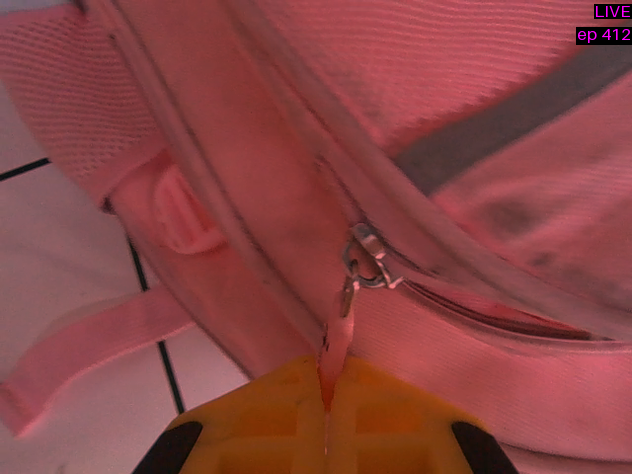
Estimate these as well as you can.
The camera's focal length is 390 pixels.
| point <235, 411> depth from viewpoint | 6.9cm |
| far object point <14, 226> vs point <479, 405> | Point <14, 226> |
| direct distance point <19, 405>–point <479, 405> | 19.8cm |
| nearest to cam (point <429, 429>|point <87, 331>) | Point <429, 429> |
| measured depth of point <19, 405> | 17.9cm |
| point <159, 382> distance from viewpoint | 17.8cm |
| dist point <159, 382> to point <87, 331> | 4.3cm |
